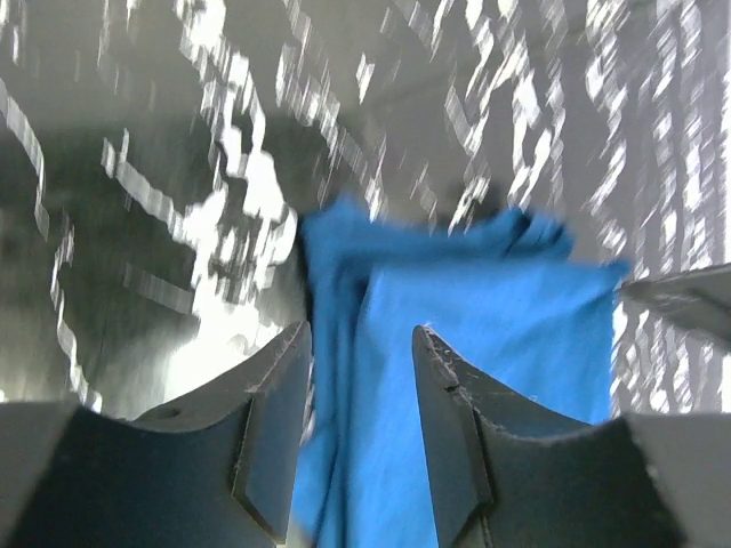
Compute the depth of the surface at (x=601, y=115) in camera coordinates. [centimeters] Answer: Around 36.1 cm
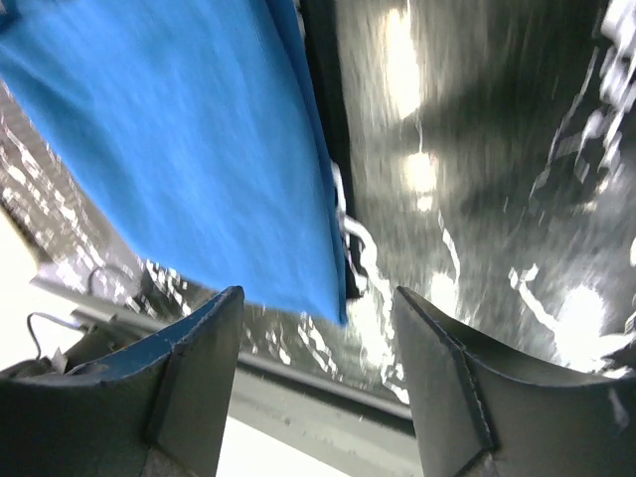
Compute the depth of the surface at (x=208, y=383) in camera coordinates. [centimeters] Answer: Around 10.2 cm
